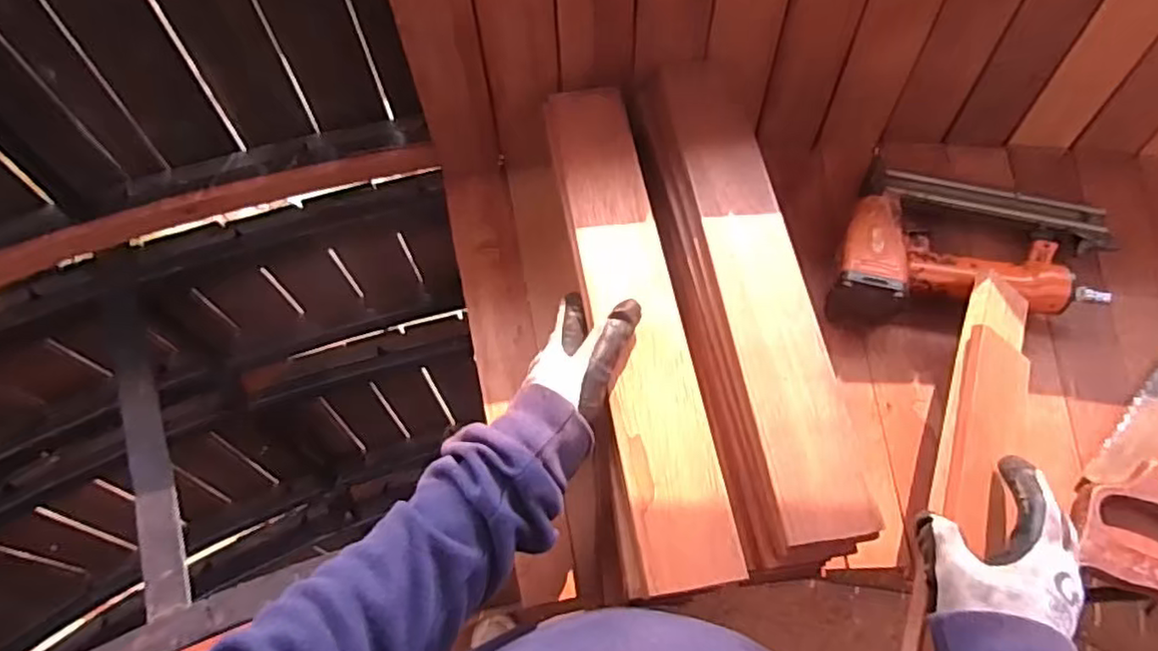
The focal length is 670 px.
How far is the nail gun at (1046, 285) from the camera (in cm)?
60.8
